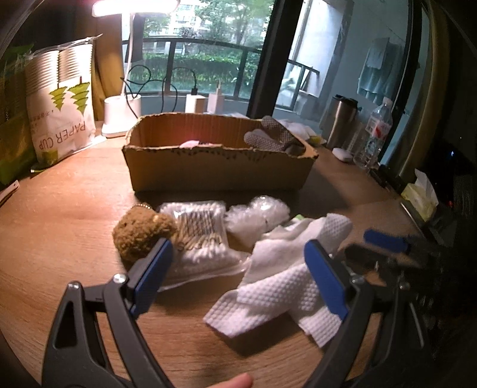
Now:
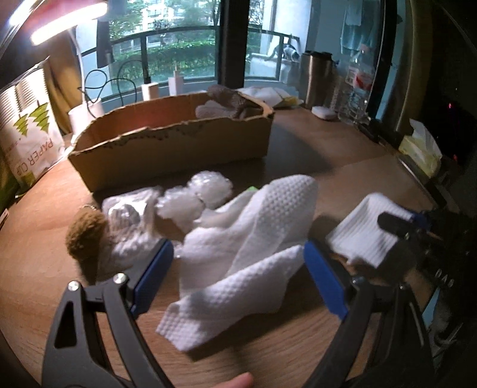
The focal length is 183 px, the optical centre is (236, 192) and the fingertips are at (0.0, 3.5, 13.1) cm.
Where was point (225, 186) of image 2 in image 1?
[285, 212]
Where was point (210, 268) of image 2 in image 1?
[271, 269]
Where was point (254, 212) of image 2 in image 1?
[311, 236]
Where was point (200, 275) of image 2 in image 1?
[261, 273]
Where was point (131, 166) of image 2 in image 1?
[190, 175]
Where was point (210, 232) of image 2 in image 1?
[277, 243]
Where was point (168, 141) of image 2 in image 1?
[234, 161]
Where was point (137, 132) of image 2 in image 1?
[207, 147]
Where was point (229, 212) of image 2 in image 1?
[293, 232]
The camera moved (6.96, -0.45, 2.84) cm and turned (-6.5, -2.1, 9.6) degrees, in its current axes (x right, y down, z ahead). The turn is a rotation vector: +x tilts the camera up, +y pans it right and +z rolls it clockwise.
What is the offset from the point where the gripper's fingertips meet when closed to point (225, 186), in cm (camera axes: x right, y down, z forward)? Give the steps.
Same point in image 1: (285, 212)
Lens distortion: small
Without the rotation = (285, 212) rotated by (6.5, 2.1, -9.6) degrees = (293, 182)
Shift in x = 293 − 225 = 68 px
Pixels from centre = 293 − 236 = 57 px
Depth = (focal length × move right − pixels from centre × move ahead) / shift = (183 × 6.96 − 57 × 2.84) / 68 = (1273.68 − 161.88) / 68 = 1111.8 / 68 = 16.3 cm
Right of the camera = (x − centre x) × depth / focal length = (225 − 236) × 16.3 / 183 = -1.0 cm
Down from the camera = (y − centre y) × depth / focal length = (186 − 192) × 16.3 / 183 = -0.5 cm
From the fingertips = (right, down, depth) − fingertips = (-1.0, -0.5, 16.3) − (0.0, 3.5, 13.1) = (-1.0, -4.0, 3.2) cm
Between the fingers? no
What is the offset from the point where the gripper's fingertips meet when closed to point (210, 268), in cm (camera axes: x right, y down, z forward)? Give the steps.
Same point in image 1: (271, 269)
Lens distortion: too large to triangulate
Depth ≈ 12.3 cm
Right of the camera ≈ -1.9 cm
Down from the camera ≈ 5.5 cm
From the fingertips = (right, down, depth) − fingertips = (-1.9, 5.5, 12.3) − (0.0, 3.5, 13.1) = (-1.9, 2.0, -0.8) cm
Between the fingers? maybe
